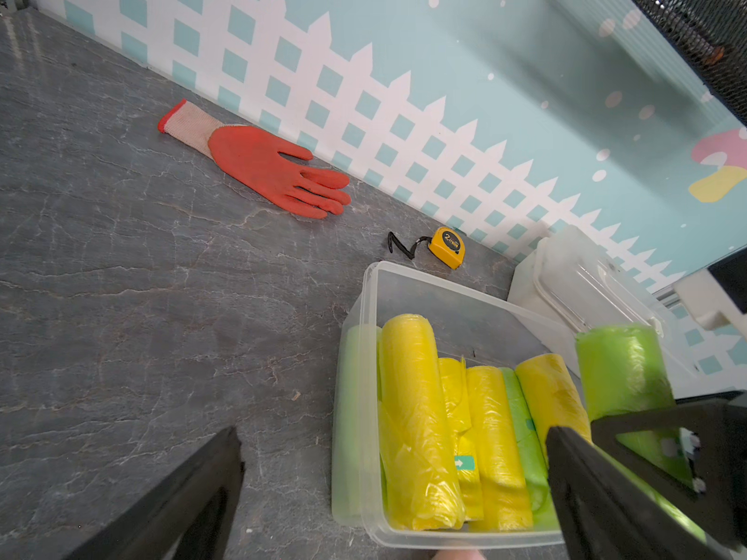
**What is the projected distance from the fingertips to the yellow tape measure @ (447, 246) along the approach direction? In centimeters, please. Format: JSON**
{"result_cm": 38.9}

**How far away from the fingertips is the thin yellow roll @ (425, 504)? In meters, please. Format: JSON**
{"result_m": 0.131}

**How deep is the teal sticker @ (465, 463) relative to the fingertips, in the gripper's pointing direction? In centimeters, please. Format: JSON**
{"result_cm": 11.0}

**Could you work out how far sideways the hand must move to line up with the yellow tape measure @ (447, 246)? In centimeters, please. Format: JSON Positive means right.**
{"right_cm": 8.8}

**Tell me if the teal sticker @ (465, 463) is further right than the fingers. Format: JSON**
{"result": true}

